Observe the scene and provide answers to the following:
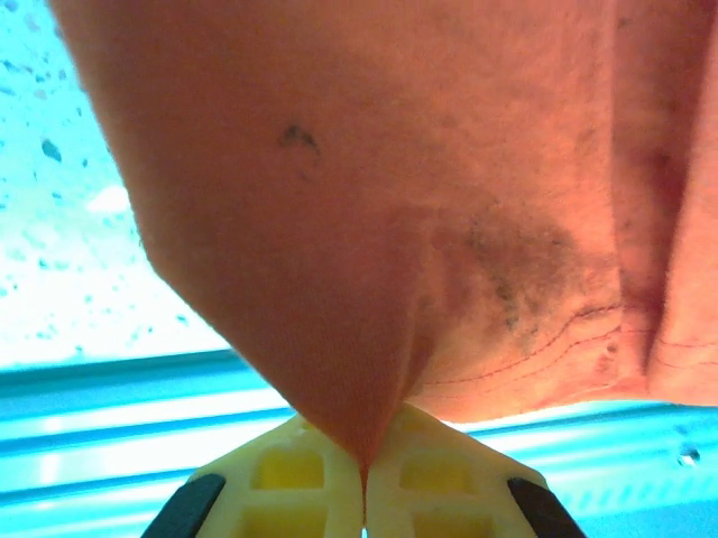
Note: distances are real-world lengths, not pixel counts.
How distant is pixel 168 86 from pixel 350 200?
0.046 meters

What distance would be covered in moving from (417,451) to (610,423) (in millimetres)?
159

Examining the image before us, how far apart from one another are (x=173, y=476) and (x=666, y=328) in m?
0.184

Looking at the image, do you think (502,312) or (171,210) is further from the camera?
(502,312)

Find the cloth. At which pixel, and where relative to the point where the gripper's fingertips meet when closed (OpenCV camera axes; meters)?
[380,213], offset (0.004, -0.048, 0.015)

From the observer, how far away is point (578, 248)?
0.125m

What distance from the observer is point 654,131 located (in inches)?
4.16

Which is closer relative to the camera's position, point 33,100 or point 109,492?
point 33,100

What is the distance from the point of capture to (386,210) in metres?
0.108

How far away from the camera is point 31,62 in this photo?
0.087 m

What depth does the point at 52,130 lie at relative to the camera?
0.095 metres

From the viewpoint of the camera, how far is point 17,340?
126mm

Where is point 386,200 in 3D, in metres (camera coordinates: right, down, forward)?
(0.007, -0.017, 0.108)

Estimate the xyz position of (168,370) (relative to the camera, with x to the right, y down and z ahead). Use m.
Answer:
(-0.061, 0.033, 0.140)

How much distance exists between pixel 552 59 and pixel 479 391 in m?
0.093

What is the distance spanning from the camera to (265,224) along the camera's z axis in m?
0.103

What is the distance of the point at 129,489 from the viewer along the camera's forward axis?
0.565 ft

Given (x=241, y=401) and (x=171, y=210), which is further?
(x=241, y=401)
